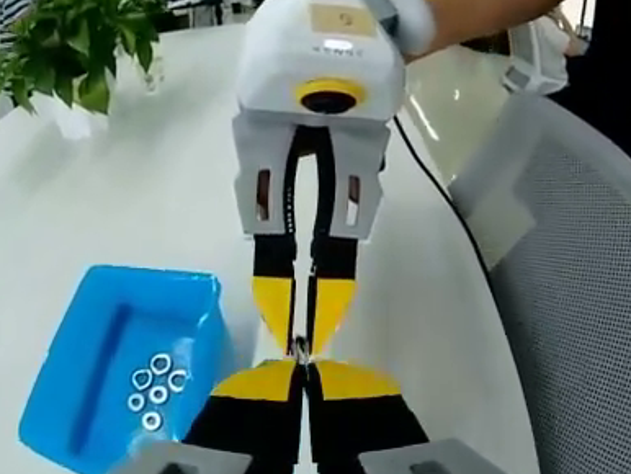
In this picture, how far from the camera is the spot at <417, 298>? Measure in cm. roughly 29.9 centimetres
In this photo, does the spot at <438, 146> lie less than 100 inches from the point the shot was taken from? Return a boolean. true
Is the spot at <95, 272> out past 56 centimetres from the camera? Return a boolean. false
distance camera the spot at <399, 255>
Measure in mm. roughly 338 millimetres
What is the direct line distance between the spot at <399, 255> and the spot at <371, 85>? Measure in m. roughly 0.237 metres
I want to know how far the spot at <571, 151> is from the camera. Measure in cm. roughly 26.7 centimetres
